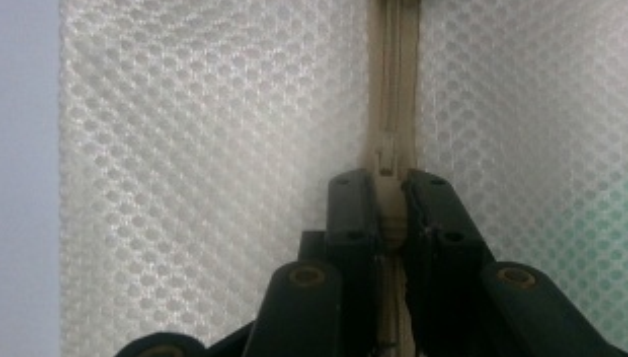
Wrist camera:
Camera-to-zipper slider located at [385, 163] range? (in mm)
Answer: 97
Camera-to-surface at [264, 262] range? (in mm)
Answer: 115
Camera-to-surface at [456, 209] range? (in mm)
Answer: 77
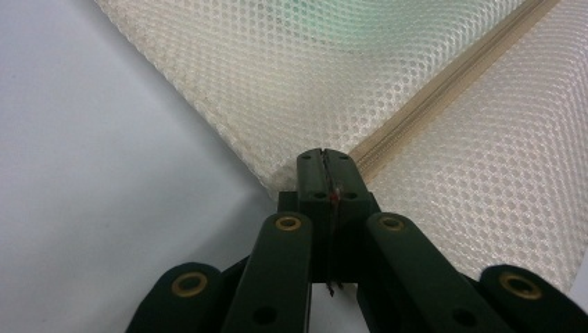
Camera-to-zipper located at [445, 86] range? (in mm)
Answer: 131
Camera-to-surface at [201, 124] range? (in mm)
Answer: 120
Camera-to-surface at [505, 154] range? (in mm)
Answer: 117
